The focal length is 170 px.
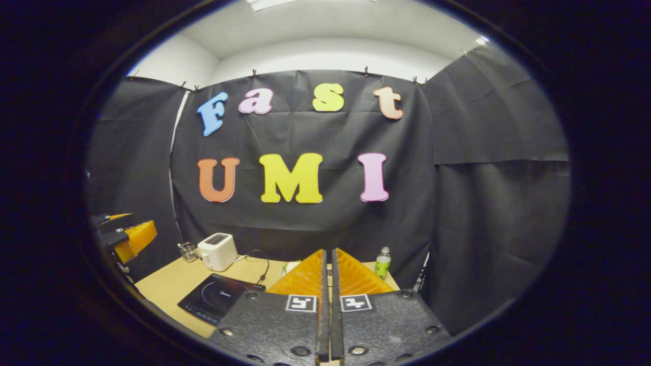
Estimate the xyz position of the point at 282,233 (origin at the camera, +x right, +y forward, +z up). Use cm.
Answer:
(-25.4, 88.5, -30.5)

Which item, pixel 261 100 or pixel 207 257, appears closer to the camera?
pixel 207 257

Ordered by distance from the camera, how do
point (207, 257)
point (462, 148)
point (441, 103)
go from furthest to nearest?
point (441, 103) → point (462, 148) → point (207, 257)

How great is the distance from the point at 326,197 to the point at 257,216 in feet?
1.35

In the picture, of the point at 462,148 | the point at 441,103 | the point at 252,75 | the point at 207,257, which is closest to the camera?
the point at 207,257

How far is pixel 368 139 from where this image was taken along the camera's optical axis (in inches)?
34.71

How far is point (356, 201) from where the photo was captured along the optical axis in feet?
2.92

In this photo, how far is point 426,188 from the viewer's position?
88.6 cm

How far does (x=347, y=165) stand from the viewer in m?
0.89

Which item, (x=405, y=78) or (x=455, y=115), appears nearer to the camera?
(x=455, y=115)

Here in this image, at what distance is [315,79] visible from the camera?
0.86 metres

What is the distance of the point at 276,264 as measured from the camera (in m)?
0.73

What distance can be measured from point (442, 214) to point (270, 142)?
44.89 inches

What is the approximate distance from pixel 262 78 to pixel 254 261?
1305 mm

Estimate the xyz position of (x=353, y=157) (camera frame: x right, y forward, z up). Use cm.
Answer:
(15.1, 88.7, 18.7)

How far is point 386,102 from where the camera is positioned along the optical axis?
86.4 centimetres

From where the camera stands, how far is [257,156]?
2.812 ft

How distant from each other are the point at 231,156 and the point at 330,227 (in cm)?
73.1

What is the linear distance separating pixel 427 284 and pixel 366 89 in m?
1.65

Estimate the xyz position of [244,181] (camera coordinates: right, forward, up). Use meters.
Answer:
(-0.458, 0.838, 0.037)

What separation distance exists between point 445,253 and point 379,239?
0.45 meters

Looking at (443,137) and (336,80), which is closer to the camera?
(443,137)

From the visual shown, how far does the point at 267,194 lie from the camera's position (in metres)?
0.87
